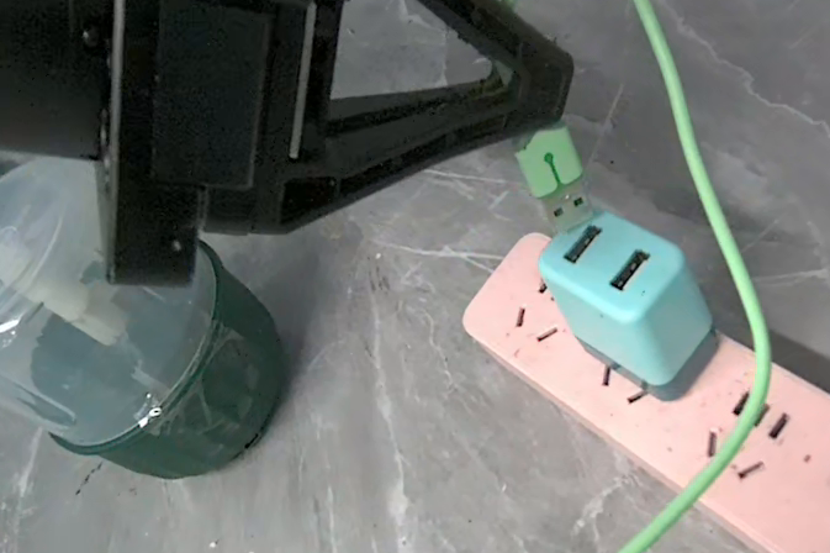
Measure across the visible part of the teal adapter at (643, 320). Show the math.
True size ≈ 4.9 cm
Edges: (585, 223), (679, 379)
Apparent size = √((679 − 585)² + (379 − 223)²) = 182 px
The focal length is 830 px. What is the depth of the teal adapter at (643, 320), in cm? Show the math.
Distance from the camera = focal length × true size / apparent size = 830 × 4.9 / 182 = 22.3 cm
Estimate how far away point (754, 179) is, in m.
0.309
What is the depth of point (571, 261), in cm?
22.9
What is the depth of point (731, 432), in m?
0.231
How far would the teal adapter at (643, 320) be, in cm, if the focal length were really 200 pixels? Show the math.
Distance from the camera = focal length × true size / apparent size = 200 × 4.9 / 182 = 5.4 cm
